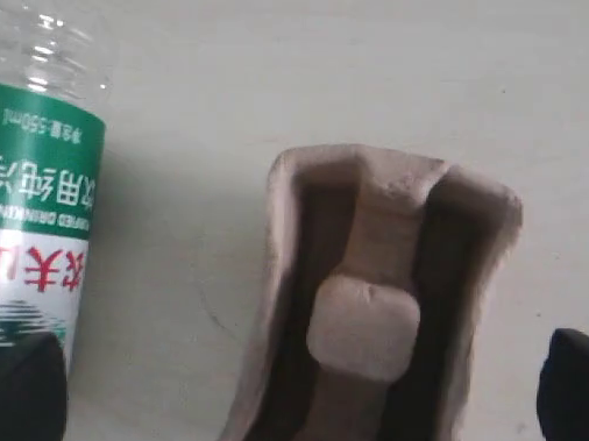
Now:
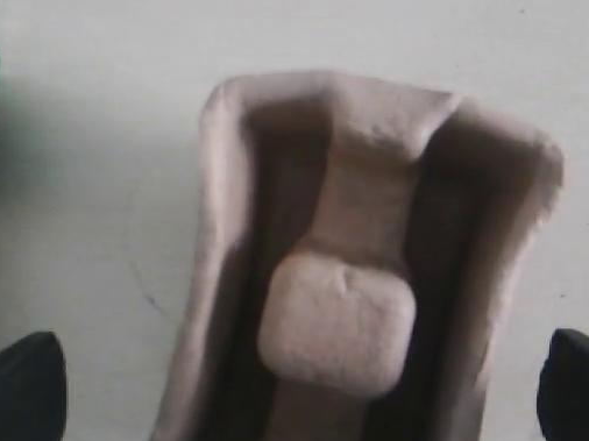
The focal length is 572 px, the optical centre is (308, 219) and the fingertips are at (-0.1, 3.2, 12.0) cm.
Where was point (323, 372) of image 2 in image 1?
[353, 361]
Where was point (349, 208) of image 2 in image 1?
[372, 243]
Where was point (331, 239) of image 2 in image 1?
[358, 265]
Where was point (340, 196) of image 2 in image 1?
[365, 233]
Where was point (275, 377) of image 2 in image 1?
[318, 368]
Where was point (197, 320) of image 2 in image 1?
[264, 322]
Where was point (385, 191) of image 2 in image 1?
[398, 230]
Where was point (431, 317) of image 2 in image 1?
[433, 326]
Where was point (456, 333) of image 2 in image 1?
[451, 335]
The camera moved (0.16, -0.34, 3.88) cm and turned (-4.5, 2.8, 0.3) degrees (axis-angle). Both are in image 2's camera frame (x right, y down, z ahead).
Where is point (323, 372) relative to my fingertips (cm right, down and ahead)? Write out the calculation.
In image 1: (353, 361)
Lens distortion: small
Corrected for the turn = (353, 361) rotated by (4.5, -2.8, -0.3) degrees = (325, 314)
Parallax in y = 314 − 372 = -58 px
Pixels from centre = 314 − 219 = 95 px
Depth = (focal length × move down − pixels from centre × move ahead) ÷ parallax = (572 × (-0.34) − 95 × 3.88) ÷ (-58) = (-194.48 − 368.6) ÷ (-58) = -563.08 ÷ (-58) = 9.7 cm
Right of the camera = (x − centre x) × depth ÷ focal length = (323 − 308) × 9.7 ÷ 572 = 0.3 cm
Down from the camera = (y − centre y) × depth ÷ focal length = (372 − 219) × 9.7 ÷ 572 = 2.6 cm
From the fingertips = (right, down, depth) − fingertips = (0.3, 2.6, 9.7) − (-0.1, 3.2, 12.0) = (0.4, -0.6, -2.3) cm
Is that point where the fingertips would close? maybe
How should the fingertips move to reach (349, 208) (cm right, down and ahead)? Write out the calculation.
In image 1: (372, 243)
Lens distortion: small
Corrected for the turn = (372, 243) rotated by (4.5, -2.8, -0.3) degrees = (344, 198)
Parallax in y = 198 − 208 = -10 px
Pixels from centre = 198 − 219 = -21 px
Depth = (focal length × move down − pixels from centre × move ahead) ÷ parallax = (572 × (-0.34) − (-21) × 3.88) ÷ (-10) = (-194.48 − (-81.48)) ÷ (-10) = -113 ÷ (-10) = 11.3 cm
Right of the camera = (x − centre x) × depth ÷ focal length = (349 − 308) × 11.3 ÷ 572 = 0.8 cm
Down from the camera = (y − centre y) × depth ÷ focal length = (208 − 219) × 11.3 ÷ 572 = -0.2 cm
From the fingertips = (right, down, depth) − fingertips = (0.8, -0.2, 11.3) − (-0.1, 3.2, 12.0) = (0.9, -3.4, -0.7) cm
Is that point where the fingertips would close? no
